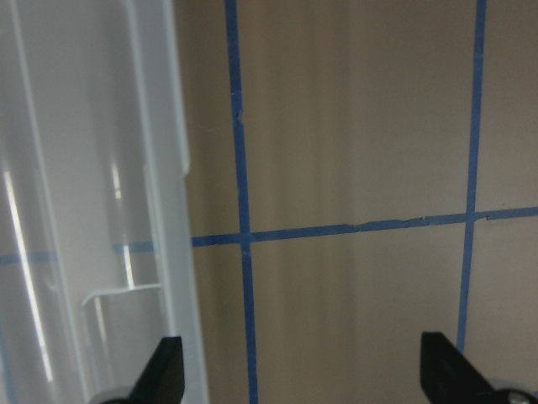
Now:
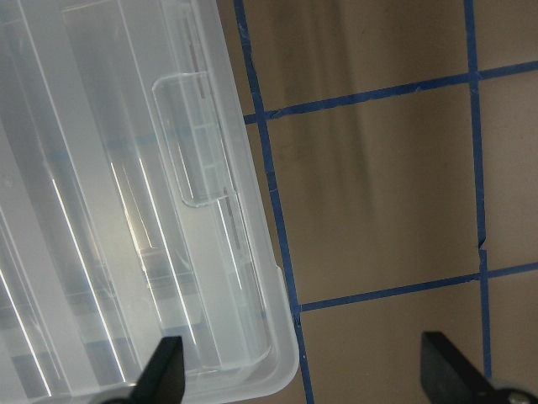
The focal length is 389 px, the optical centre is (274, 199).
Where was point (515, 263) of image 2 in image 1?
out of view
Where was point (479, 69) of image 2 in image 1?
[251, 230]
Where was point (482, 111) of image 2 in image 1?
[255, 274]
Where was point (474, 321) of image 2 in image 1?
out of view
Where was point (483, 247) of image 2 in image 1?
out of view
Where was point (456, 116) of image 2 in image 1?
[224, 277]
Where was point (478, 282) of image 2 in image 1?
out of view
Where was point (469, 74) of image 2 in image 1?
[240, 234]
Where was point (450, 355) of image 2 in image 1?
on the gripper
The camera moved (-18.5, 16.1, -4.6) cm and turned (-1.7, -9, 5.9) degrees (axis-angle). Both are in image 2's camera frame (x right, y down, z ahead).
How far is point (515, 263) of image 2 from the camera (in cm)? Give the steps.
Match in image 1: out of view, so can't triangulate
Depth by eye ≈ 48.2 cm
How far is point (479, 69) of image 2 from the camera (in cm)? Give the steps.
Match in image 1: (251, 230)
Lens distortion: small
Without the rotation = (251, 230) rotated by (1.7, 9, -5.9) degrees = (315, 218)
Shift in x = 315 − 479 = -164 px
Pixels from centre = 315 − 274 = 41 px
Depth = (focal length × move right − pixels from centre × move ahead) / shift = (389 × (-18.5) − 41 × (-4.6)) / (-164) = (-7196.5 − (-188.6)) / (-164) = -7007.9 / (-164) = 42.7 cm
